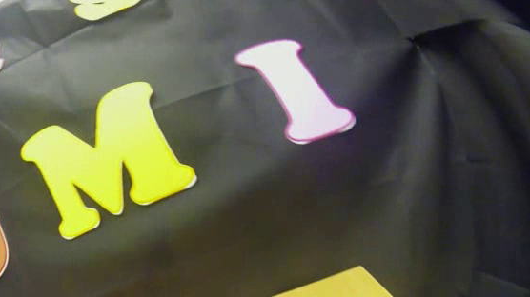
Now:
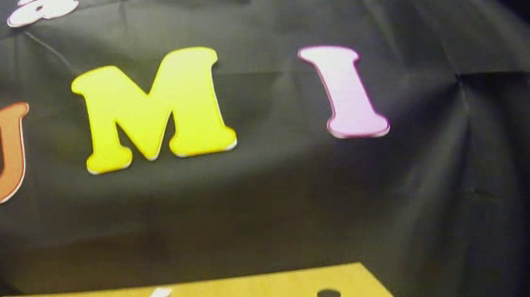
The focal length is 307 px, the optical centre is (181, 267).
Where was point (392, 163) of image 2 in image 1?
[367, 153]
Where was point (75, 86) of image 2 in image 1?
[25, 153]
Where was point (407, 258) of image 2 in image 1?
[410, 248]
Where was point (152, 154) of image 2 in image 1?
[117, 209]
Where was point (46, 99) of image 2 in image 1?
[4, 170]
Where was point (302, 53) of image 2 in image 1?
[240, 58]
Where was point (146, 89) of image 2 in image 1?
[91, 143]
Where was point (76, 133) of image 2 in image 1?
[42, 200]
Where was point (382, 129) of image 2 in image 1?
[347, 122]
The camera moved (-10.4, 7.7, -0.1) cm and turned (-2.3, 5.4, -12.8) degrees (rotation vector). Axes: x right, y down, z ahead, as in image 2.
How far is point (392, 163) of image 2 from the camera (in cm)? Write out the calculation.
Same point in image 1: (367, 153)
Lens distortion: too large to triangulate
Depth: about 63.5 cm
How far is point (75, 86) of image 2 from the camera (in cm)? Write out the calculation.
Same point in image 1: (25, 153)
Lens distortion: too large to triangulate
Depth: about 64.1 cm
